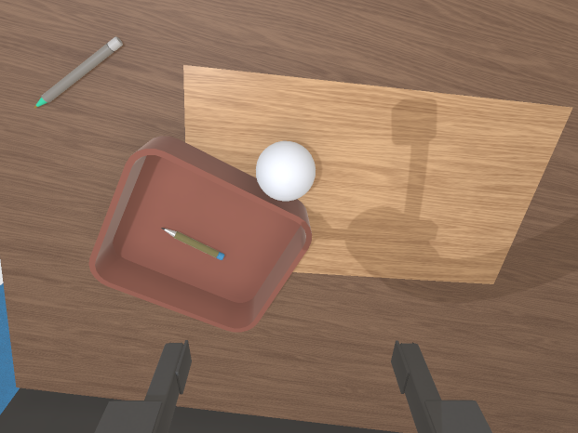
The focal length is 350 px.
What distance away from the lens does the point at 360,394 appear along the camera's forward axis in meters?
0.616

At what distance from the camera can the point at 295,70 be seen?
372 millimetres

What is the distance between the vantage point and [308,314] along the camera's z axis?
527 mm

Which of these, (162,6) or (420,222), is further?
(420,222)

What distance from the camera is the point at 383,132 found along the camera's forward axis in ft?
1.330

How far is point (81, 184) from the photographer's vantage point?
41.9 cm

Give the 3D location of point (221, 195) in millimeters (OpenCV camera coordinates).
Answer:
(-83, -26, 428)

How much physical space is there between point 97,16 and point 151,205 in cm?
20.6

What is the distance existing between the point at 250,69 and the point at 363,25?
4.92 inches

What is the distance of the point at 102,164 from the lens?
40.9 cm

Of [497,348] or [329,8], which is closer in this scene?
[329,8]

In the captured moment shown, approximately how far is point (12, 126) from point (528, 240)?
2.177 feet

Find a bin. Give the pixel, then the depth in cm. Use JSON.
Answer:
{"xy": [207, 220], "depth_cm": 44.3}

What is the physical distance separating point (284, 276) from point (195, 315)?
5.03 inches

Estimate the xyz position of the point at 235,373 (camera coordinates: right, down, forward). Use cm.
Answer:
(-8.9, 26.2, 57.8)

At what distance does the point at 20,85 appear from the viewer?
0.367 metres

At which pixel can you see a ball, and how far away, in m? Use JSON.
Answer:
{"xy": [285, 171], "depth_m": 0.353}

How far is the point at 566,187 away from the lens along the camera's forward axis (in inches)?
17.74

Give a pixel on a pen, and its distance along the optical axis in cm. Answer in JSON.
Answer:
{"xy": [194, 243], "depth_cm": 44.7}
